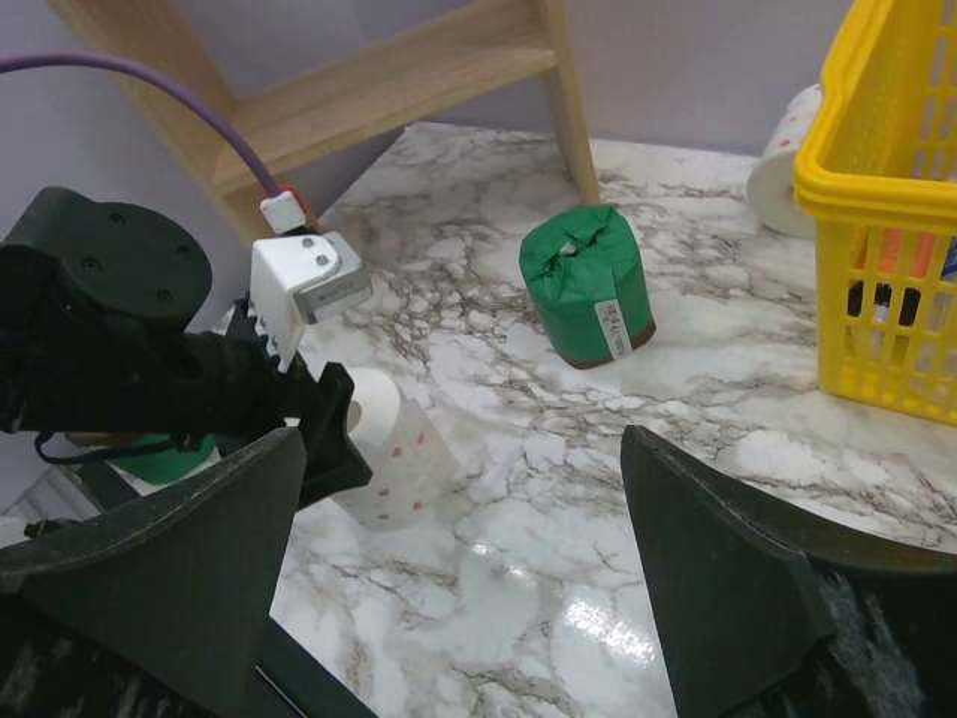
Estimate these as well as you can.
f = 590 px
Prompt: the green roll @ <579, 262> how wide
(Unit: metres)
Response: 0.100 m

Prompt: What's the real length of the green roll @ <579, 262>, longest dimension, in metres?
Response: 0.146 m

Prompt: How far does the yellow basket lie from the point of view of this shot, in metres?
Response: 0.515 m

